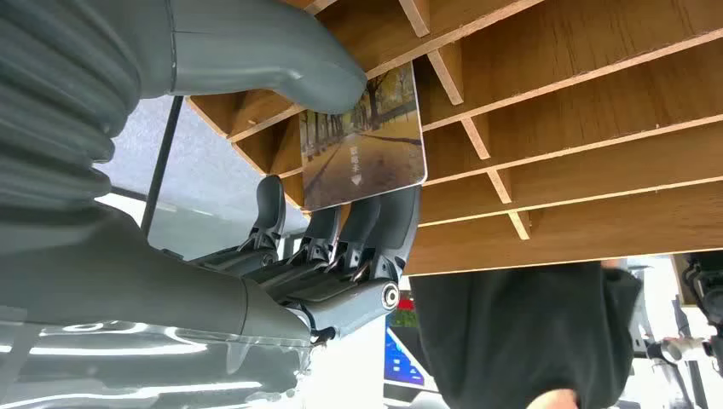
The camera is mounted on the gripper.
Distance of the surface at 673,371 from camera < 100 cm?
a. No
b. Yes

a

